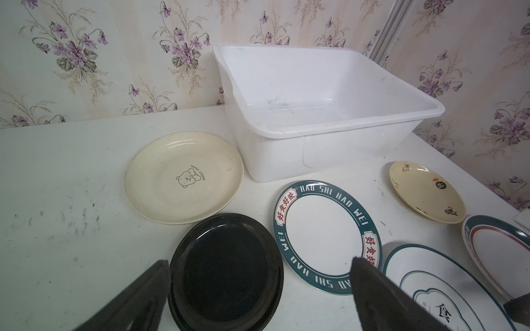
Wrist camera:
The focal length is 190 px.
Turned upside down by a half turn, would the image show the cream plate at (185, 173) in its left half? no
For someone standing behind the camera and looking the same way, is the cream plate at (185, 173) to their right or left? left
